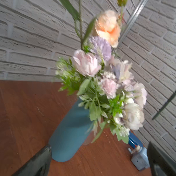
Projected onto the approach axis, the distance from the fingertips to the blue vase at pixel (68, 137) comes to 13 centimetres.
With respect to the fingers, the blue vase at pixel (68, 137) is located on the left.
